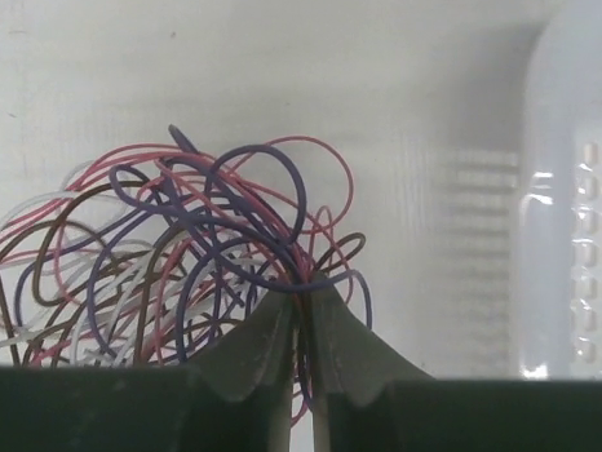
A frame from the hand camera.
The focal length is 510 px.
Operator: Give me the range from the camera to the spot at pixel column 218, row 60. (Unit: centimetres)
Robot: ~27.0 cm
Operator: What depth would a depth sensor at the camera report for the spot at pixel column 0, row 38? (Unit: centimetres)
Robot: ~28.3 cm
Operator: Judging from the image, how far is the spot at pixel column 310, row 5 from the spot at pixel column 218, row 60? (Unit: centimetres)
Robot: ~5.6 cm
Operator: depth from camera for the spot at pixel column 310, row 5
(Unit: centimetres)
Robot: ~26.4 cm
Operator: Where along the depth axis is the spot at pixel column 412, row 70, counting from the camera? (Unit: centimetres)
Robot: ~26.1 cm
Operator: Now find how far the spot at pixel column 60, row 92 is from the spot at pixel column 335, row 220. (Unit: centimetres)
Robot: ~16.8 cm
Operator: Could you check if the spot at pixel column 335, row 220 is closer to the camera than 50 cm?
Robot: Yes
